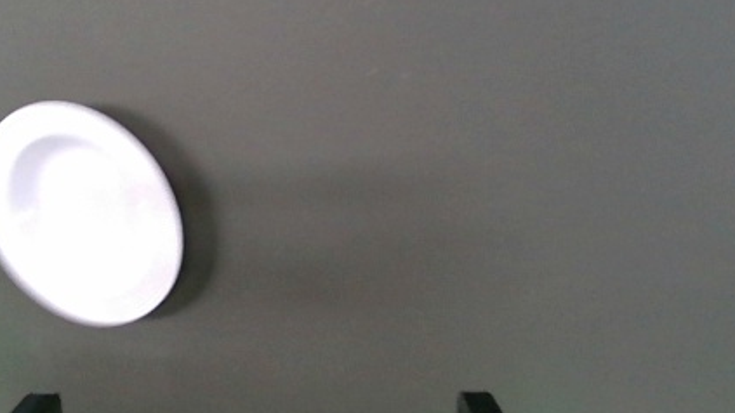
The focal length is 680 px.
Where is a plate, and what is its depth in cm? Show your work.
Location: (80, 221)
Edge pixels: (12, 113), (145, 312)
Apparent size = sqrt((145 - 12)^2 + (312 - 113)^2) = 239 px
Physical size: about 21.7 cm
Depth = focal length * physical size / apparent size = 680 * 21.7 / 239 = 61.7 cm
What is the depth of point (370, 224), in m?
0.554
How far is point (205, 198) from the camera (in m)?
0.601
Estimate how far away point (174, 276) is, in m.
0.597
